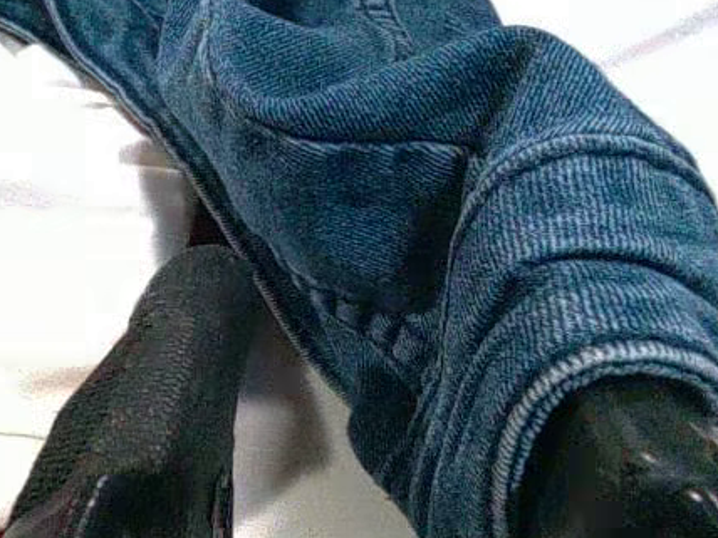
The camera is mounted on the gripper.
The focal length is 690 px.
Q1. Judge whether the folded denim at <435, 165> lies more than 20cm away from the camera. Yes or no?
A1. No.

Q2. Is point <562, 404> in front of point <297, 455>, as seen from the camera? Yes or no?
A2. Yes.

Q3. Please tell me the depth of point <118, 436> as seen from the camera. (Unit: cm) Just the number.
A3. 6.0

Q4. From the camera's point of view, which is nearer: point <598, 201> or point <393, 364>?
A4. point <598, 201>

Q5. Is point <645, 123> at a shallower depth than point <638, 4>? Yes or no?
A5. Yes.

